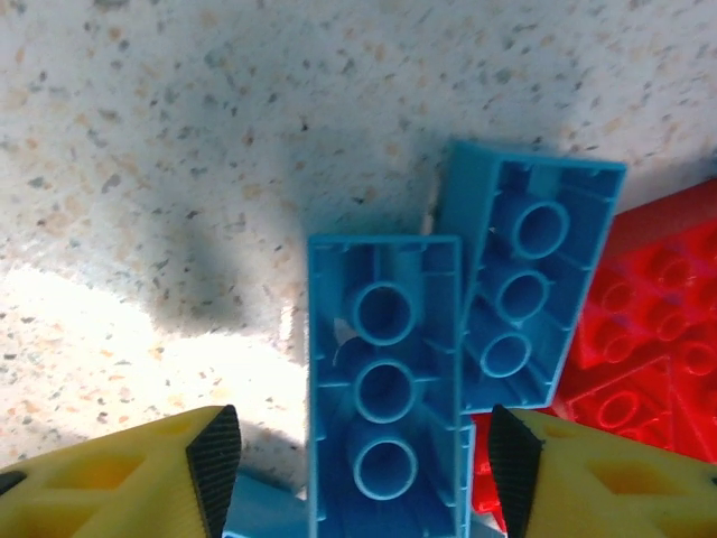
The distance between the lens and pixel x=502, y=85 is 0.102 meters.
In this image, the depth of pixel x=477, y=291 is roughly 0.101 meters.
The camera depth at pixel x=503, y=221 is 0.094 meters.
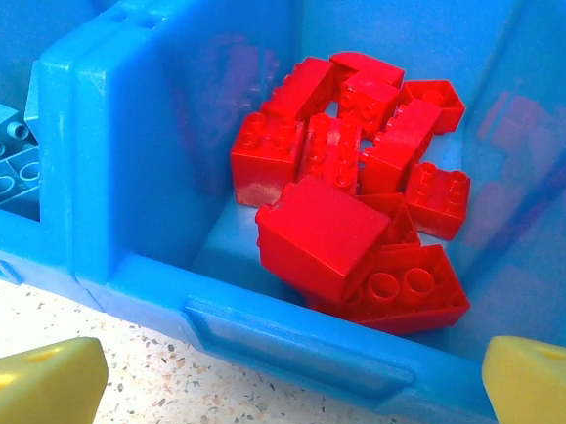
The distance between the lens and pixel x=270, y=103 is 0.213 meters.
In this image, the depth of pixel x=248, y=264 is roughly 0.187 meters.
The camera depth at pixel x=338, y=358 is 0.111 meters.
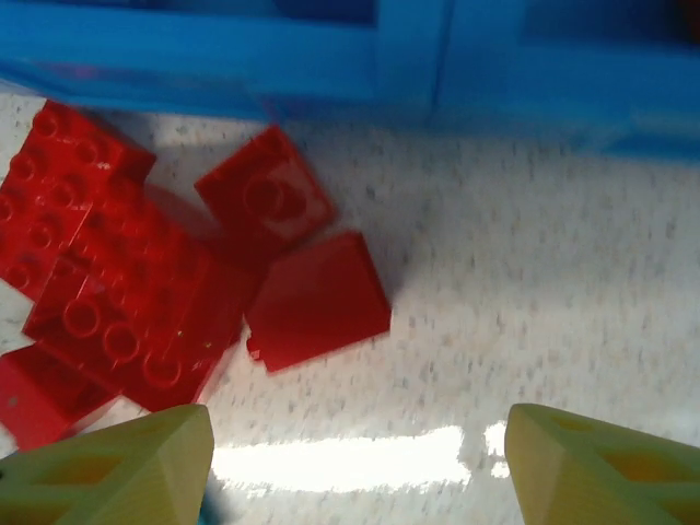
The distance between the lens and pixel x=307, y=330 is 0.123 meters.
In this image, the depth of pixel x=221, y=77 is roughly 0.098 meters.
The camera depth at pixel x=279, y=343 is 0.125 meters.
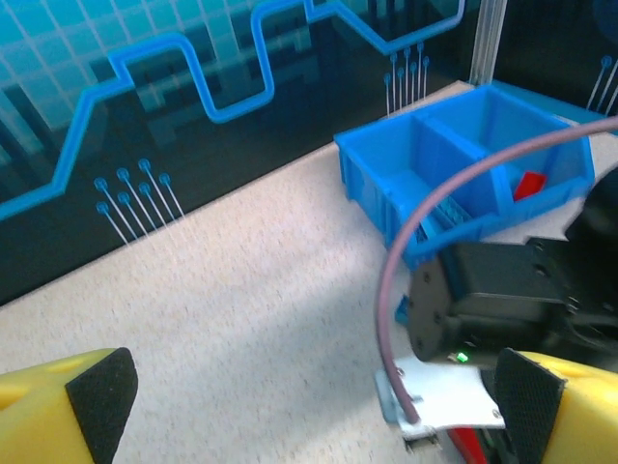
The distance between the lens and pixel x=538, y=390 is 0.075 meters.
In this image, the depth of pixel x=317, y=115 is roughly 0.758 meters.
The camera depth at pixel x=38, y=19 is 0.462 meters.
